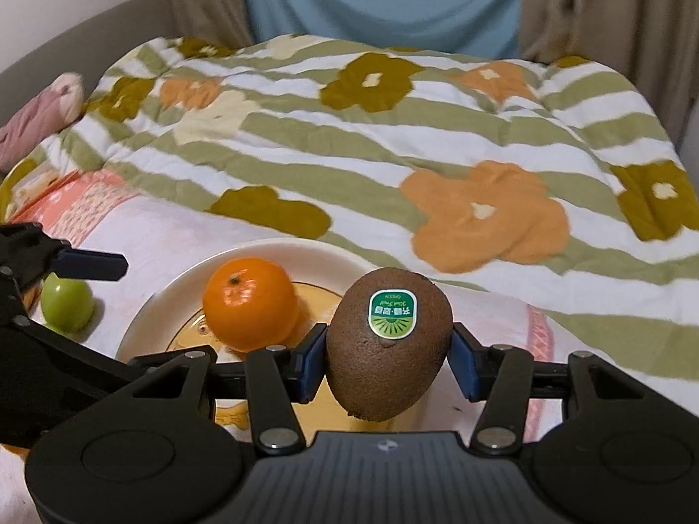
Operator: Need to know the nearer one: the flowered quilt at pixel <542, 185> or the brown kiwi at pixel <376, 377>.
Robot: The brown kiwi is in front.
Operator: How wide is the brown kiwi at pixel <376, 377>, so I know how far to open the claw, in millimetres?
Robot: About 41 mm.
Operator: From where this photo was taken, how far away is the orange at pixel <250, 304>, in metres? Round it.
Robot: Around 0.20 m.
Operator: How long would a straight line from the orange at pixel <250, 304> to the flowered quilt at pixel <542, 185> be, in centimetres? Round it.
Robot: My estimate is 53 cm.
